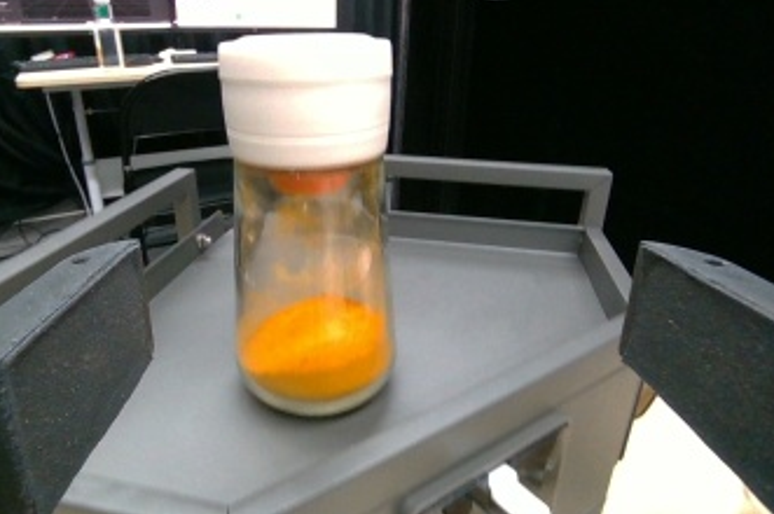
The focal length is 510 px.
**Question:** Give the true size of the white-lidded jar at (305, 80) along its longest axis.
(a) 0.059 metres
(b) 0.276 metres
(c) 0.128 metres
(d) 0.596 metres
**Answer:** c

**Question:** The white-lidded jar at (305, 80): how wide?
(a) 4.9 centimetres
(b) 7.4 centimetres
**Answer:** a

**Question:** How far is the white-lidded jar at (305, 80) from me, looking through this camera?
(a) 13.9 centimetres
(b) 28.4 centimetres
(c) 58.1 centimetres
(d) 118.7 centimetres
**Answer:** a

